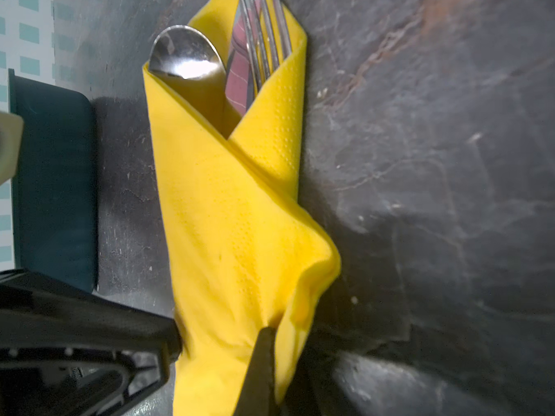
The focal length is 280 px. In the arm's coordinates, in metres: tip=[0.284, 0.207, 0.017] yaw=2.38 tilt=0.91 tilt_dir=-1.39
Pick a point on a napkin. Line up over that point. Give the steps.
Napkin: at (253, 256)
Where the gripper would land: (287, 340)
Gap right in the picture ≈ -0.004 m
Gap up in the picture ≈ 0.030 m
Picture right, in the arm's axes = (cos(yaw), sin(yaw)) = (cos(2.38), sin(2.38)) = (-0.724, 0.690)
Picture up, in the arm's axes = (-sin(yaw), cos(yaw)) = (-0.690, -0.724)
Move = gap right × picture right + gap up × picture up = -0.004 × (-0.724, 0.690) + 0.030 × (-0.690, -0.724) = (-0.018, -0.024) m
Target = tip + move = (0.284, 0.207) + (-0.018, -0.024) = (0.266, 0.183) m
Distance to move = √((-0.018)² + (-0.024)²) = 0.030 m
Lined up to begin with (within 0.02 m)? 0.030 ≥ 0.02, so no
